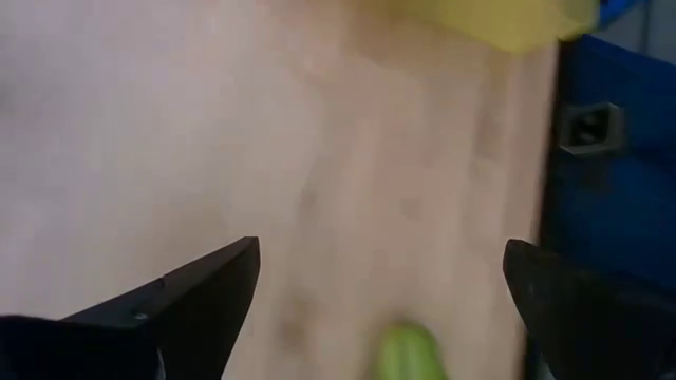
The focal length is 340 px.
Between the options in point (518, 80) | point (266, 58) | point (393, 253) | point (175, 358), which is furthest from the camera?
point (518, 80)

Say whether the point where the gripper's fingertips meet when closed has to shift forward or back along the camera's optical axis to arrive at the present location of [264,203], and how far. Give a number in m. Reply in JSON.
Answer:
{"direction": "forward", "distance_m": 0.125}

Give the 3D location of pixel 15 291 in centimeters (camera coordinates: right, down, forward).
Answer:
(-17.5, 5.3, 18.2)

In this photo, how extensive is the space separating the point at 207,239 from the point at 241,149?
63mm

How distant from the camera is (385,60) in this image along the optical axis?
0.916ft

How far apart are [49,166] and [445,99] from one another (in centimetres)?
28.6

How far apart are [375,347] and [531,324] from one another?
7.71 inches

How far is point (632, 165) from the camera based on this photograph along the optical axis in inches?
12.68

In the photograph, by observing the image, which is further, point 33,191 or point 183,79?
point 183,79

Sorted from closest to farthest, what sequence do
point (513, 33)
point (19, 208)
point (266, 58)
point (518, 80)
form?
point (19, 208)
point (266, 58)
point (513, 33)
point (518, 80)

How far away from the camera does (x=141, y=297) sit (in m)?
0.065

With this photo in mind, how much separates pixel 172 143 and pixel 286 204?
8.3 cm

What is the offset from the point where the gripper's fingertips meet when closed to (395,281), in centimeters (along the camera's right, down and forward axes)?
(3.3, 5.0, 16.1)

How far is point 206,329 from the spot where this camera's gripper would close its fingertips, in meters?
0.054

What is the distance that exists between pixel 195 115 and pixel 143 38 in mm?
56

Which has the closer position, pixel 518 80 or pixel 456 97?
pixel 456 97

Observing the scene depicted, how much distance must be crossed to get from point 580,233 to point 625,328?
332mm

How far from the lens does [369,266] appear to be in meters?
0.262

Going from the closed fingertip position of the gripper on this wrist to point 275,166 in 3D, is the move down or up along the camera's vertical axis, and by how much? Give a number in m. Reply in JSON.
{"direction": "up", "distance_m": 0.038}

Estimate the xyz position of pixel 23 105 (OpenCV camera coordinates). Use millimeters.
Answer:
(-176, -49, 187)

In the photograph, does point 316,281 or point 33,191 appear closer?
point 33,191

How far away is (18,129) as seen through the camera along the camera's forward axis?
0.186 meters

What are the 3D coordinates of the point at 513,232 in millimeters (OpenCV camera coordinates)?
(164, 37, 322)

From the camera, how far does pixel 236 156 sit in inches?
9.03

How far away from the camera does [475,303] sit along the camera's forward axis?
0.300m

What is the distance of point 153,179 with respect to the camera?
8.25 inches

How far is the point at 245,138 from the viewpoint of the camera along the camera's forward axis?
0.232 metres
